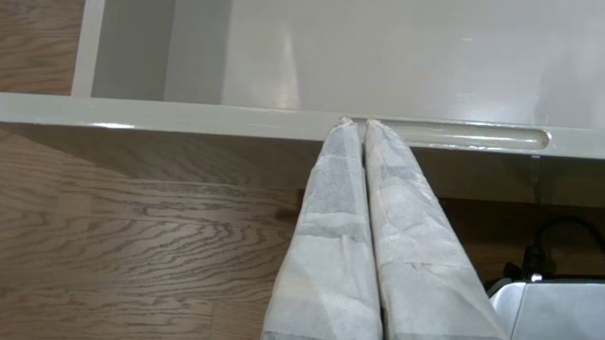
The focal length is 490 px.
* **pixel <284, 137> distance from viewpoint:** 30 cm
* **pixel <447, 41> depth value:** 52 cm
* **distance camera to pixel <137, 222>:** 90 cm
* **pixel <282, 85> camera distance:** 53 cm
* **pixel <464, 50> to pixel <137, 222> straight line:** 65 cm
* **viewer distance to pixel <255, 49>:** 53 cm
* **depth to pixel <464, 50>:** 52 cm
